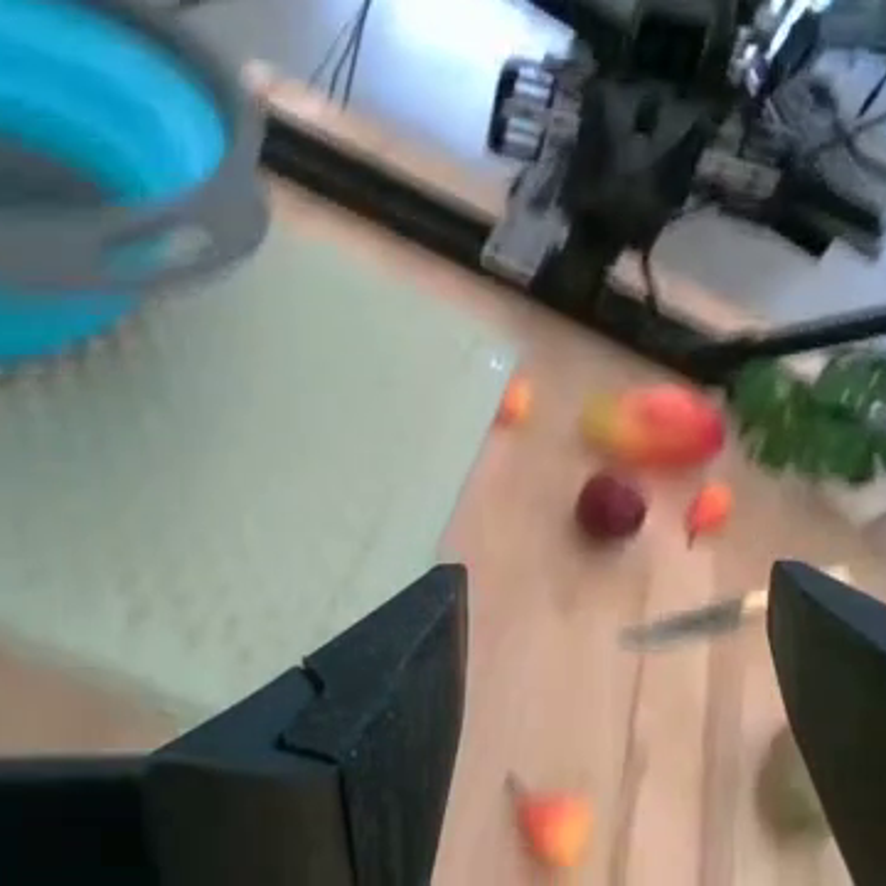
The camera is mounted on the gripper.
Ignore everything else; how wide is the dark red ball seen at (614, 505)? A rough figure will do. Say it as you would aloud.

five centimetres

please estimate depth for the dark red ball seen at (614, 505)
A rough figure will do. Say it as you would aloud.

fifty-two centimetres

